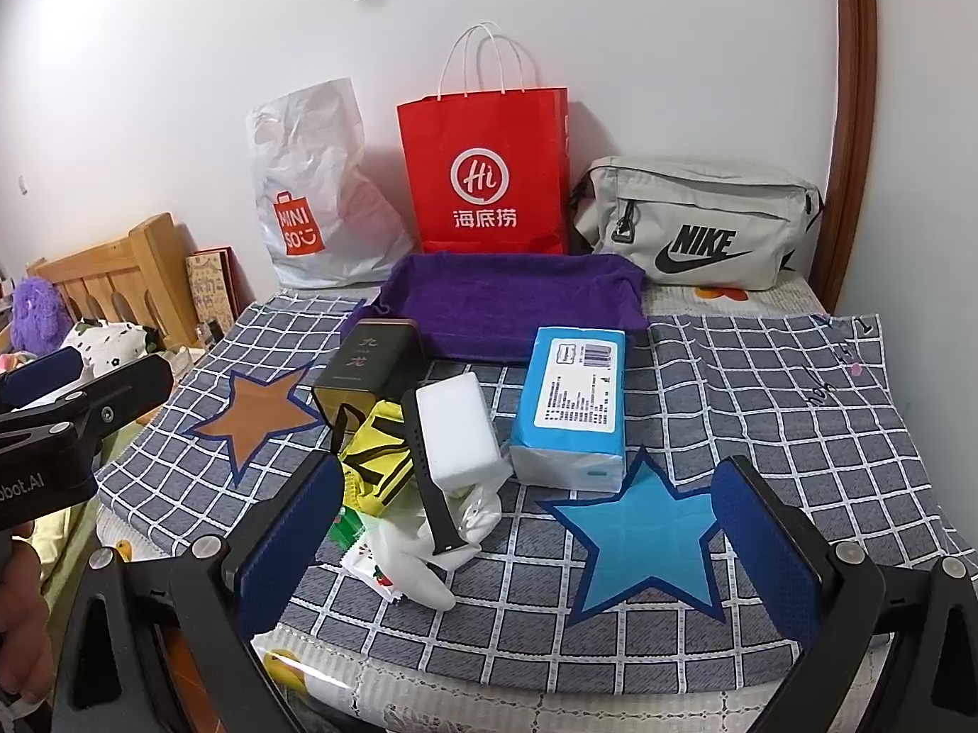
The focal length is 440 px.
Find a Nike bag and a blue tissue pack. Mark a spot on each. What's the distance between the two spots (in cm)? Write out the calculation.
Nike bag: pixel (689, 220), depth ≈ 56.4 cm
Blue tissue pack: pixel (567, 435), depth ≈ 32.9 cm
Gap across the image ≈ 30.3 cm
Depth gap = 56.4 − 32.9 = 23.5 cm
Straight-line distance = √(gap across the image² + depth gap²) = √(30.3² + 23.5²) = 38.3 cm
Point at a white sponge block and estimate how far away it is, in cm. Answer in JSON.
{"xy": [461, 444], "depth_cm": 29.9}
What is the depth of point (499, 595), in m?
0.275
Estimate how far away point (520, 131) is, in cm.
54.8
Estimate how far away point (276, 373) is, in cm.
49.1
